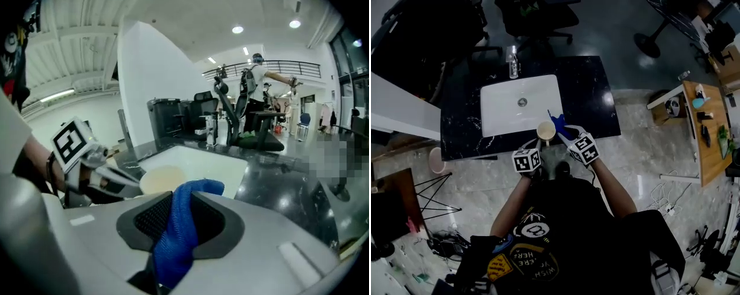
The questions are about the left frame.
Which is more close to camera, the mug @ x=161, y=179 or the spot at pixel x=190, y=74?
Of the spot at pixel x=190, y=74 and the mug @ x=161, y=179, the one nearer the lens is the mug @ x=161, y=179.
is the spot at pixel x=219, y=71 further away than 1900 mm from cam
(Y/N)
Y
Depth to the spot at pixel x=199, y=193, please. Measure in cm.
Along the camera's viewing axis, the spot at pixel x=199, y=193 is 9.5 cm out.
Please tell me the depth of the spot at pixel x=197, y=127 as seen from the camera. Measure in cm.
From the viewpoint of this photo, the spot at pixel x=197, y=127 is 166.5 cm away.
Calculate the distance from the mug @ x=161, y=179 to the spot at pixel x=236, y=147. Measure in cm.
Measured in 3D, the distance from the mug @ x=161, y=179 to the spot at pixel x=236, y=147 is 45.2 cm.
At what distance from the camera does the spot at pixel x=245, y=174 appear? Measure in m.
Looking through the camera, the spot at pixel x=245, y=174 is about 0.255 m away.
